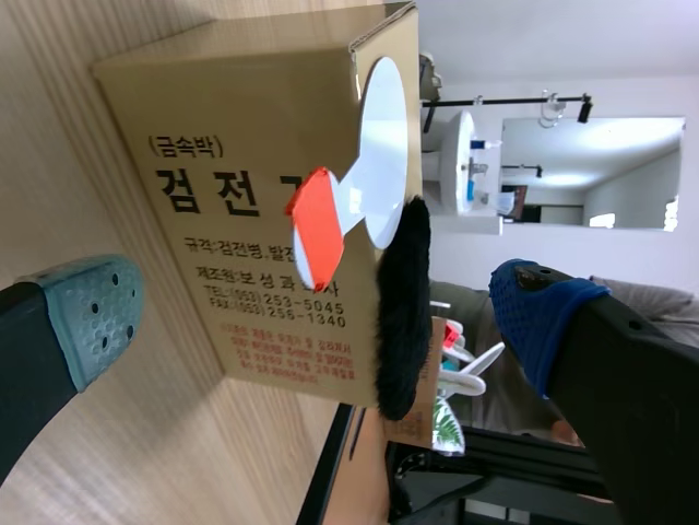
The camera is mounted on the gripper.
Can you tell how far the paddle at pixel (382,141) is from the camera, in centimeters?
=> I'd say 15.5 centimeters.
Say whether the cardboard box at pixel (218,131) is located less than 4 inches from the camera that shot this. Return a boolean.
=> false
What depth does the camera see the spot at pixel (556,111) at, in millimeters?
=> It's 2243 millimeters away.
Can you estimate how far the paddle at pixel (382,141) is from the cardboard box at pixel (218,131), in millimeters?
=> It's about 58 millimeters.
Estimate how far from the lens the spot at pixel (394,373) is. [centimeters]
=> Around 19.3 centimeters.
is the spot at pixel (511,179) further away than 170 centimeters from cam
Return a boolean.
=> true
